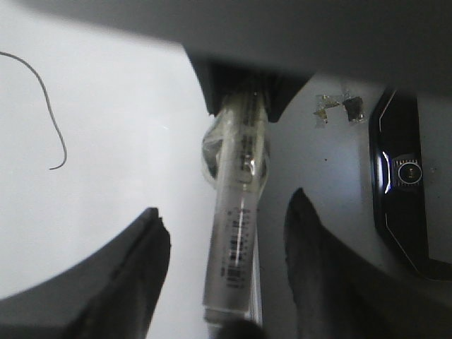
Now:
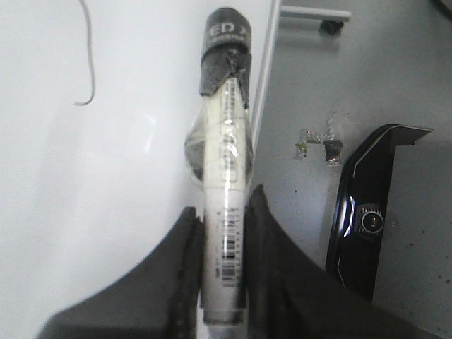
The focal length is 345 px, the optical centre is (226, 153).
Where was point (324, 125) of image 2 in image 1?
[339, 85]
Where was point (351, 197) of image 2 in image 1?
[383, 152]
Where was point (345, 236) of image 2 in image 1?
[386, 192]
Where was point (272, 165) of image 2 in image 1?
[295, 140]
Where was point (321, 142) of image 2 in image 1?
[340, 103]
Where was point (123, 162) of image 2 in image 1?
[115, 205]
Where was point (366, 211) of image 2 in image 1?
[401, 163]
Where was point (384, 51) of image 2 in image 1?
out of view
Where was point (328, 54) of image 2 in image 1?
hidden
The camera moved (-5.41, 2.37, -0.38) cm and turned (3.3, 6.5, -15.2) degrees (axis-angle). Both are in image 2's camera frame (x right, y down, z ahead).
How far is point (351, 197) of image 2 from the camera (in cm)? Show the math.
Match in image 1: (383, 152)
Lens distortion: small
Corrected for the turn = (383, 152) rotated by (-3.3, -6.5, 15.2) degrees = (331, 206)
Parallax in x = 331 - 351 = -20 px
Pixels from centre = 331 - 226 = 105 px
Depth = (focal length * move right - pixels from centre * move ahead) / parallax = (345 * (-5.41) - 105 * (-0.38)) / (-20) = (-1866.45 - (-39.9)) / (-20) = -1826.55 / (-20) = 91.3 cm
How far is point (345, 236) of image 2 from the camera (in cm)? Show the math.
Match in image 1: (386, 192)
Lens distortion: small
Corrected for the turn = (386, 192) rotated by (-3.3, -6.5, 15.2) degrees = (325, 244)
Parallax in x = 325 - 345 = -20 px
Pixels from centre = 325 - 226 = 99 px
Depth = (focal length * move right - pixels from centre * move ahead) / parallax = (345 * (-5.41) - 99 * (-0.38)) / (-20) = (-1866.45 - (-37.62)) / (-20) = -1828.83 / (-20) = 91.4 cm
